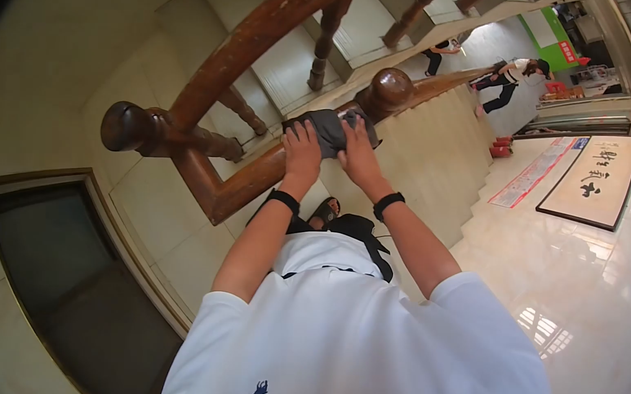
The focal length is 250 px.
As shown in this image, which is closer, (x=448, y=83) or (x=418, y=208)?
(x=448, y=83)

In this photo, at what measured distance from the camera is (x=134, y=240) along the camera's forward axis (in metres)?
1.274

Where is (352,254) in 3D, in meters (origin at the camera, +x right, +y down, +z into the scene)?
(0.072, 0.113, 0.480)

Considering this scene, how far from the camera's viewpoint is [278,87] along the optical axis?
3.188 feet

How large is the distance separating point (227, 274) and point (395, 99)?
432 mm

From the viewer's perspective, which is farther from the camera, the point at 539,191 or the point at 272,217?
the point at 539,191

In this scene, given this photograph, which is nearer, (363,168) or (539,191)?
(363,168)

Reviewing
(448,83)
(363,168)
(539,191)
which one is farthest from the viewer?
(539,191)

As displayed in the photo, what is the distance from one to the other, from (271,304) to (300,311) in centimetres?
4.0

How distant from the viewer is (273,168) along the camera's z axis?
1.846 feet

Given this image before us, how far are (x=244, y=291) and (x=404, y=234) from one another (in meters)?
0.287

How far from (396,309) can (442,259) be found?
12.0 cm

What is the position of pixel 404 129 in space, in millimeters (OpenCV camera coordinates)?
(618, -484, 1641)

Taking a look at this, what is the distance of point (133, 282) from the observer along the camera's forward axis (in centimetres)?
123.6

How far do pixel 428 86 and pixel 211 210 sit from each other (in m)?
0.813

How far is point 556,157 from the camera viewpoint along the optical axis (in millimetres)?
1497

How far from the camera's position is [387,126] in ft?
5.119

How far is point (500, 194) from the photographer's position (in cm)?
184.7

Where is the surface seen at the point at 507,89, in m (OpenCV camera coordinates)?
(2.209, -1.326, 2.091)

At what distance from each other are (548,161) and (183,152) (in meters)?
2.739

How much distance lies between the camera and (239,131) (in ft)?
3.581

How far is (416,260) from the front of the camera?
1.257 feet

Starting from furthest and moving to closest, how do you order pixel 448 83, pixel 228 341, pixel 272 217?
pixel 448 83
pixel 272 217
pixel 228 341
